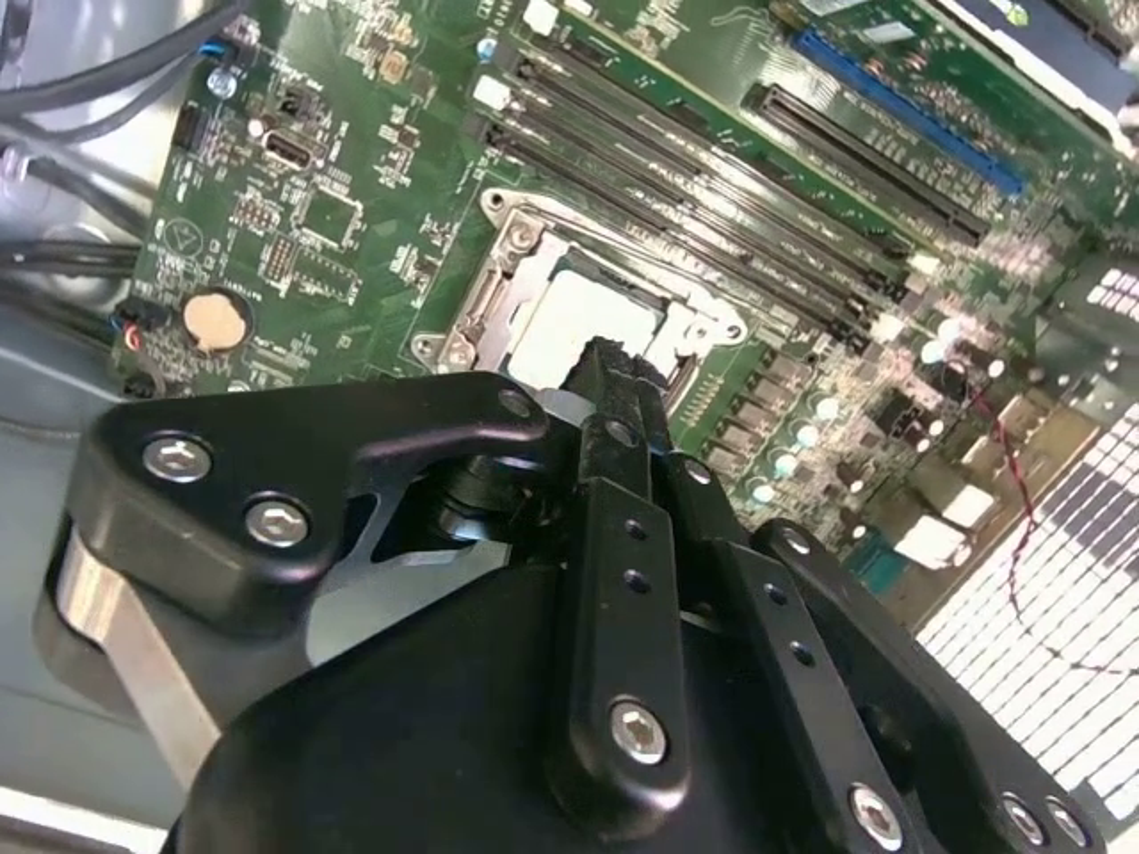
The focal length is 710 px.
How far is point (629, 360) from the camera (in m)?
0.163
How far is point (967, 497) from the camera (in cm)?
25.3
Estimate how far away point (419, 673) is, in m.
0.065
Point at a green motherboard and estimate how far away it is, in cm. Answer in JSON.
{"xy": [815, 203], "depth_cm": 22.6}
